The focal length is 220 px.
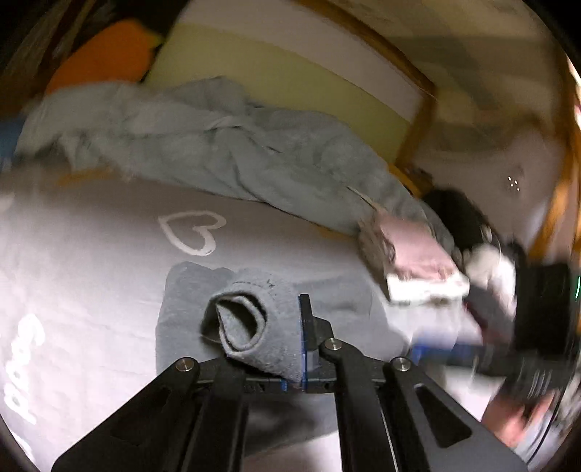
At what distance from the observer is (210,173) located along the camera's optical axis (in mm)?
478

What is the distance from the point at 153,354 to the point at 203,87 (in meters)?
0.890

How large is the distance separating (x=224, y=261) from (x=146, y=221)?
5.75 inches

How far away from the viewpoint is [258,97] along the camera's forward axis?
84.1 centimetres

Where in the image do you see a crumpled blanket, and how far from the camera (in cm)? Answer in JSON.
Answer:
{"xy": [218, 145], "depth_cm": 49.6}

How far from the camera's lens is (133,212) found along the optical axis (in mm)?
299

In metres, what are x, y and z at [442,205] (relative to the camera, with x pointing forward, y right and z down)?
(0.771, 0.639, -0.153)

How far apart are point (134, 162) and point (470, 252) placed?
1.030 metres

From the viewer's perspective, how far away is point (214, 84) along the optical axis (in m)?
0.673

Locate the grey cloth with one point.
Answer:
[349,301]

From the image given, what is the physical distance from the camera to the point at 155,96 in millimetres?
491

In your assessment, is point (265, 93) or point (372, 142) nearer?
point (265, 93)

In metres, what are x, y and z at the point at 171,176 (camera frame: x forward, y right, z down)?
(0.446, -0.270, -0.151)

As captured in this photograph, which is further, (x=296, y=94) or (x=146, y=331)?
(x=296, y=94)

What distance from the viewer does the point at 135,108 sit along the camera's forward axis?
412 mm

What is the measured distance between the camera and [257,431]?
124 millimetres

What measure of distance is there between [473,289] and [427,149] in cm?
98.8

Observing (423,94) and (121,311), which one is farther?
(423,94)

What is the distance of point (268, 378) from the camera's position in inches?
2.70
